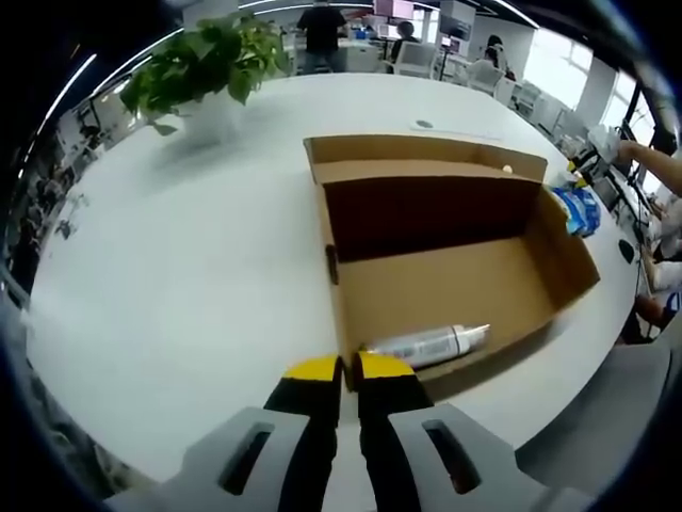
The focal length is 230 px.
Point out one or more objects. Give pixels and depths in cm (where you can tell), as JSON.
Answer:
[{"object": "leafy potted plant", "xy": [208, 64]}, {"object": "big white round table", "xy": [192, 277], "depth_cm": 22.2}]

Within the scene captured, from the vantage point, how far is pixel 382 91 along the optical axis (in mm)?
580

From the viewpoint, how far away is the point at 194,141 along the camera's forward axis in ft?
1.249

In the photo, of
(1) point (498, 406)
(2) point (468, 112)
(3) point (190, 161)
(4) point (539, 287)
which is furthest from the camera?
(2) point (468, 112)

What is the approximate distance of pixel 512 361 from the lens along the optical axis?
0.578ft

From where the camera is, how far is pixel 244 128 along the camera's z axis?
42.6 centimetres

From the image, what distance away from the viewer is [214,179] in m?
0.320

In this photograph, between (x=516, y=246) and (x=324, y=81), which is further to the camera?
(x=324, y=81)

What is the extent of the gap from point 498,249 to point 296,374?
0.922 ft

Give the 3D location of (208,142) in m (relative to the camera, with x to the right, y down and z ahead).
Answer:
(-0.318, -0.251, 0.389)

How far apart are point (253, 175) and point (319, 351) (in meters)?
0.281

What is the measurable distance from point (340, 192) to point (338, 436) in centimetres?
21.2

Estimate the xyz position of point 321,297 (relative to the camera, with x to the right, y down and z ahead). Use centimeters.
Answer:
(-2.7, 4.2, 21.7)

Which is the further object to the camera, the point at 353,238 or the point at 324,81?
the point at 324,81

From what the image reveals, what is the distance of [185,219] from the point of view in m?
0.272

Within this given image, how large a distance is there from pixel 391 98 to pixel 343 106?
0.559ft

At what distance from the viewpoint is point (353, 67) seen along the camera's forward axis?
6.968ft

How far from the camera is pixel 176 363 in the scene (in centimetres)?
16.6
